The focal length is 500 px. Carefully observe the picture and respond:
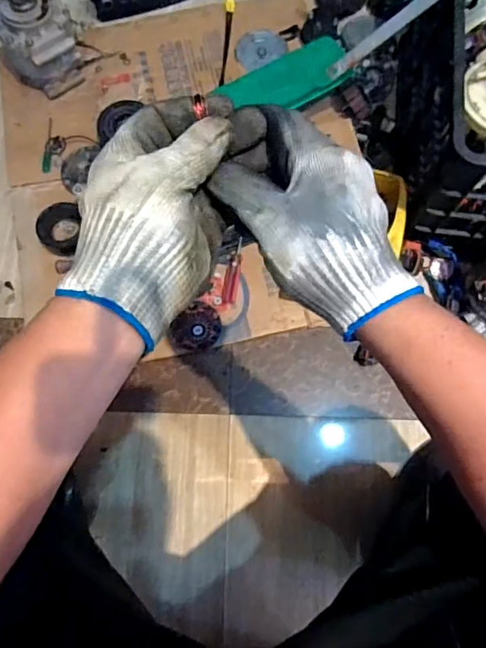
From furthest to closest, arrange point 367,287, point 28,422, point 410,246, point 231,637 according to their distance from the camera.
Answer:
point 410,246
point 231,637
point 367,287
point 28,422

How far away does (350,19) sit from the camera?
1.01 metres

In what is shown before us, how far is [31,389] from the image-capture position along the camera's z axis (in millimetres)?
249

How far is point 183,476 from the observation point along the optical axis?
2.553 ft

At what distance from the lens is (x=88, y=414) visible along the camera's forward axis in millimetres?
274

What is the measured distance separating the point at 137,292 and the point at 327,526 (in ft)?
2.00

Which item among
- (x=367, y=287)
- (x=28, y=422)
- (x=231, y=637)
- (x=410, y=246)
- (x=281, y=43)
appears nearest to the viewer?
(x=28, y=422)

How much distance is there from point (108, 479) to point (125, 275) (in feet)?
1.93

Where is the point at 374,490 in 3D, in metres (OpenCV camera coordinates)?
(0.198, 0.251, 0.766)

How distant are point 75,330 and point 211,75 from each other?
866mm

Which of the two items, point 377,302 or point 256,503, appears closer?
point 377,302

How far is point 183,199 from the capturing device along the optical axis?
0.26m

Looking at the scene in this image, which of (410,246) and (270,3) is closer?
(410,246)

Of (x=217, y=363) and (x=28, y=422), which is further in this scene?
(x=217, y=363)

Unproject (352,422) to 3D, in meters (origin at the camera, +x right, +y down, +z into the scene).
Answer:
(0.174, 0.158, 0.810)

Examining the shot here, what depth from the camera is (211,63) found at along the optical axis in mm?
986

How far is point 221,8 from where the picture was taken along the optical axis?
1.03 m

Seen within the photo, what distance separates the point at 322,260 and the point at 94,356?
13.2 cm

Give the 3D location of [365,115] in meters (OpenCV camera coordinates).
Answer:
(0.223, -0.380, 0.920)

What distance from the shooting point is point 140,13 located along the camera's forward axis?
1037 millimetres

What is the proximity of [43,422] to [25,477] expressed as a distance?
0.03 meters

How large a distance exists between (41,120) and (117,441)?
2.067 ft

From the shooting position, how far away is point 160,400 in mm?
804
